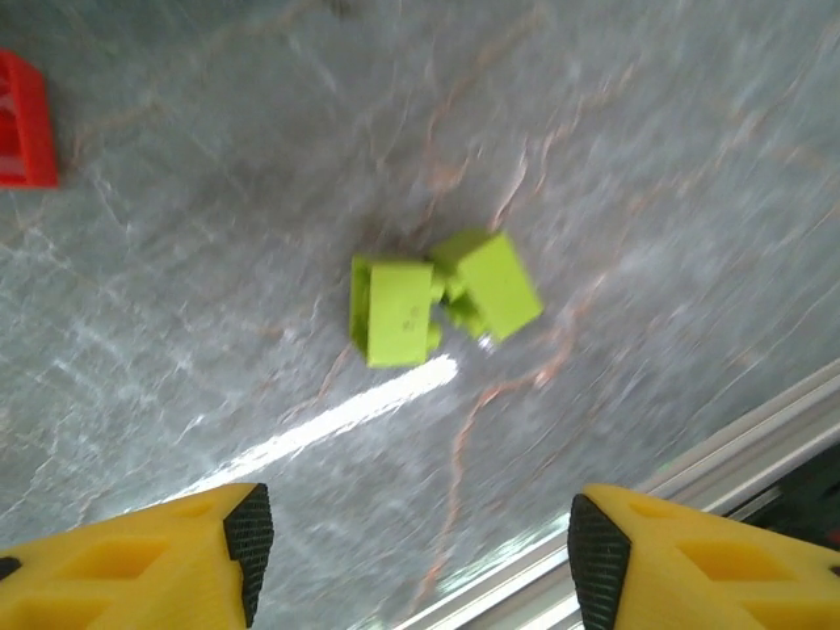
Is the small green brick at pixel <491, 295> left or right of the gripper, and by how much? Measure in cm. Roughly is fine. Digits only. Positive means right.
2
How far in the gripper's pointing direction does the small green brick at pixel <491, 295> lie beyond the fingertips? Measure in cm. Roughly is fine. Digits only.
8
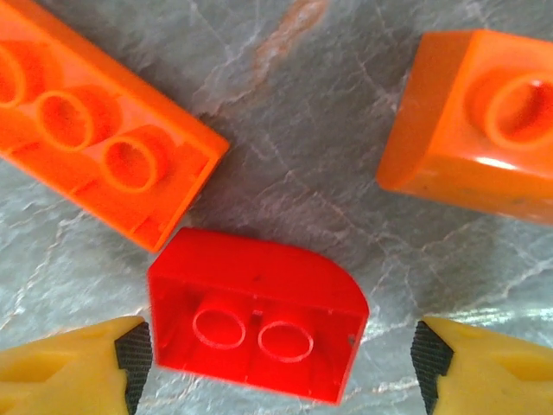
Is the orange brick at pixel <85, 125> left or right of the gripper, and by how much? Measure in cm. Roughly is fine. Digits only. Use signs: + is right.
-4
